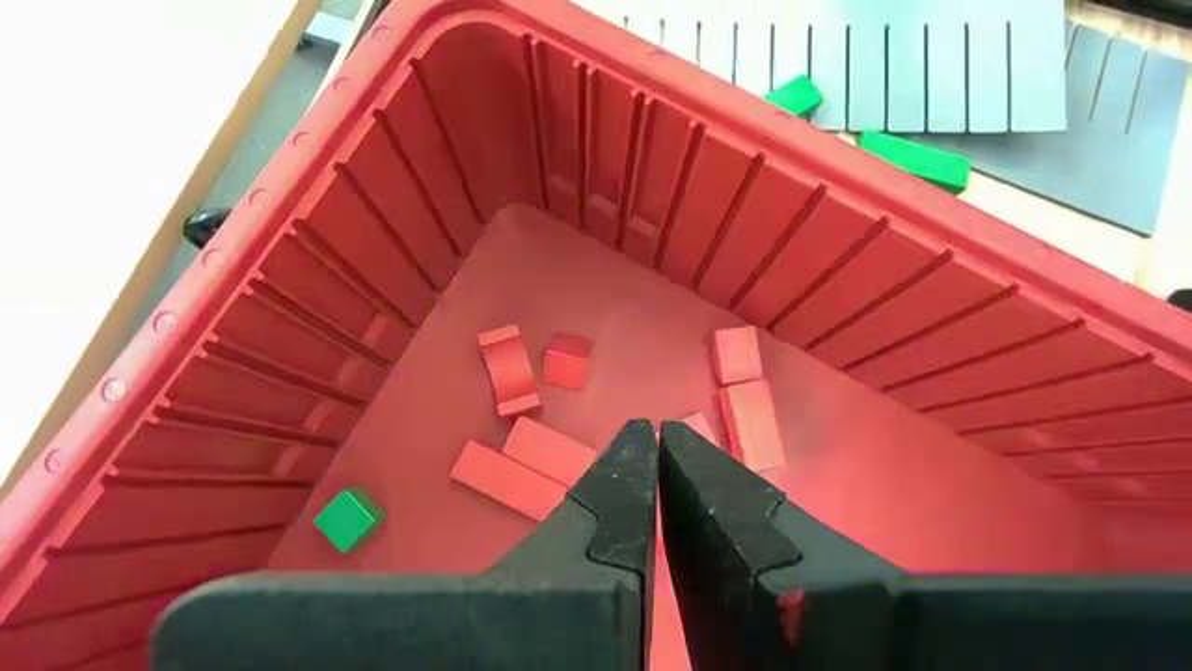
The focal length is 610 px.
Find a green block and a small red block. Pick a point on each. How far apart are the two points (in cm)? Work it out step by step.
Green block: pixel (934, 164), depth ~ 48.9 cm
Small red block: pixel (734, 342), depth ~ 43.5 cm
Offset in the image plane ~ 22.8 cm
Depth offset = 48.9 - 43.5 = 5.4 cm
Straight-line distance = sqrt(offset in the image plane**2 + depth offset**2) = sqrt(22.8**2 + 5.4**2) = 23.4 cm
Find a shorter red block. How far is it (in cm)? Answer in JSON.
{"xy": [487, 468], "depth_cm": 42.0}
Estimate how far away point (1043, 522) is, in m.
0.44
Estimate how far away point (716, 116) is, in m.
0.29
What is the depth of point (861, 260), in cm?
31.8
